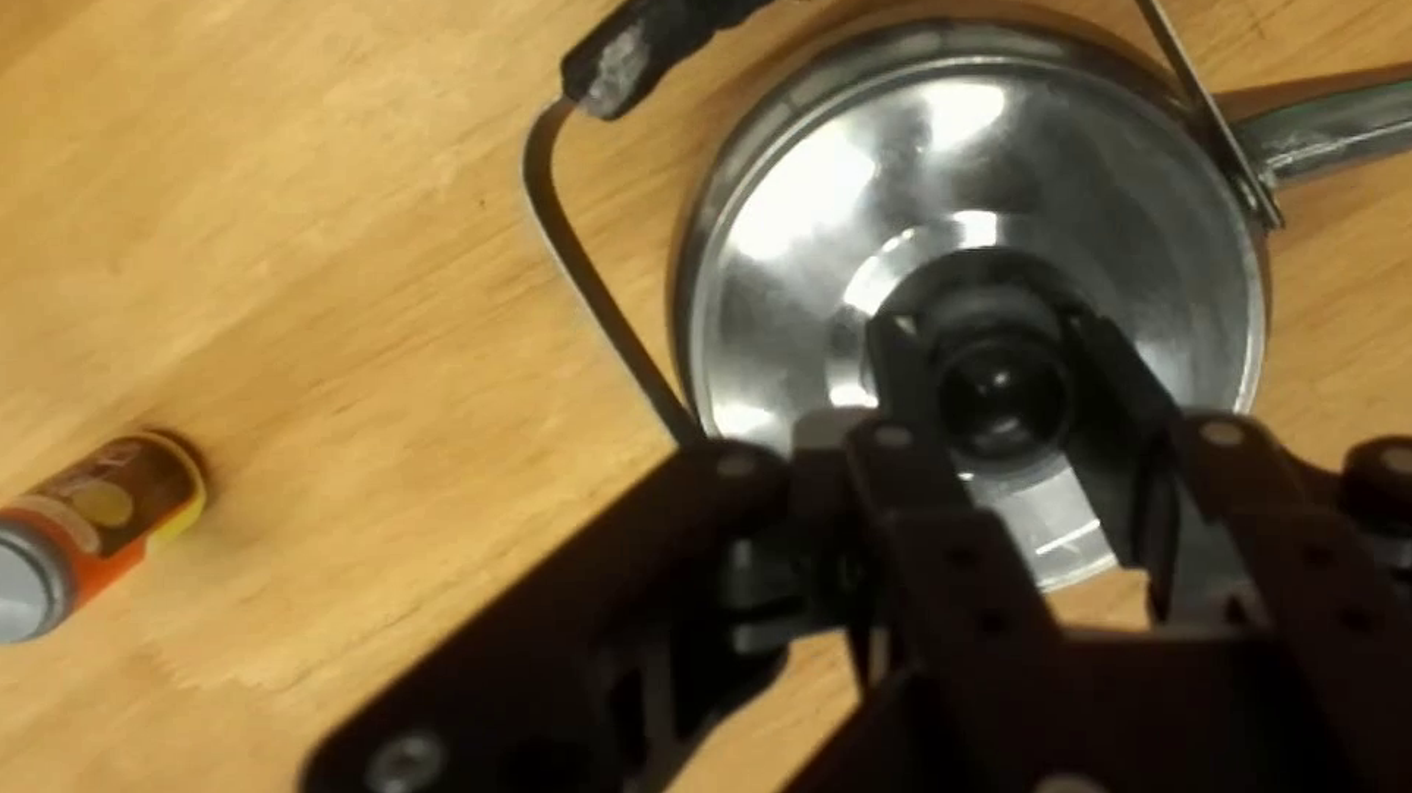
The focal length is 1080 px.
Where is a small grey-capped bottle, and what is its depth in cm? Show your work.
Location: (72, 541)
Endpoints: (40, 484), (102, 590)
Size in the image = √((102 − 40)² + (590 − 484)²) = 123 px
Actual size ≈ 2.7 cm
Depth = focal length × actual size / size in the image = 1080 × 2.7 / 123 = 23.7 cm
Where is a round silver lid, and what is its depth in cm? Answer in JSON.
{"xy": [1134, 182], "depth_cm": 17.0}
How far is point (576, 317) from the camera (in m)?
0.259
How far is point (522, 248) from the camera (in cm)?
25.6
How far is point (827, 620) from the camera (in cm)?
12.2
